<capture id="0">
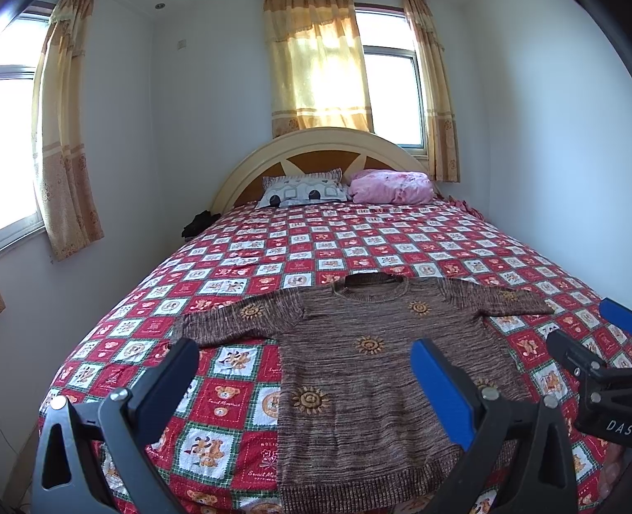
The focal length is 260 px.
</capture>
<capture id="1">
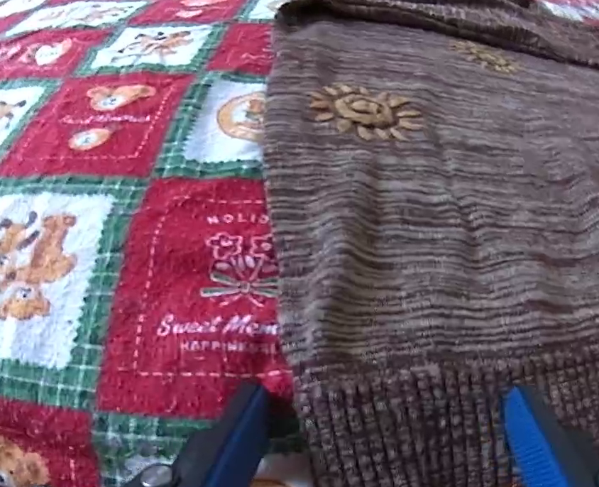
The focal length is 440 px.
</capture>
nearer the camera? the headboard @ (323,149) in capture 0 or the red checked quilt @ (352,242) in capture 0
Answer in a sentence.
The red checked quilt is closest.
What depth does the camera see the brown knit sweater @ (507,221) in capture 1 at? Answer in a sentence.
The depth is 6.4 inches.
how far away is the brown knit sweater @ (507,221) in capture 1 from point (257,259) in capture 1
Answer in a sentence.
My estimate is 3.9 inches.
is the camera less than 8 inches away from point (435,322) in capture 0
No.
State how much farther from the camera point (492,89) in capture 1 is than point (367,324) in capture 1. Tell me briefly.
5.0 inches farther.
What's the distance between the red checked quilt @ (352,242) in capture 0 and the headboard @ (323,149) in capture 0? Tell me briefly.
45.9 inches
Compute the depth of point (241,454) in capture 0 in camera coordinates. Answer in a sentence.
I'd estimate 9.7 inches.
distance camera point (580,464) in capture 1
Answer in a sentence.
The depth is 2.6 inches.
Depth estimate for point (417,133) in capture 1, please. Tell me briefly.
7.8 inches from the camera.
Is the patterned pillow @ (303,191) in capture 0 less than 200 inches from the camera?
Yes.
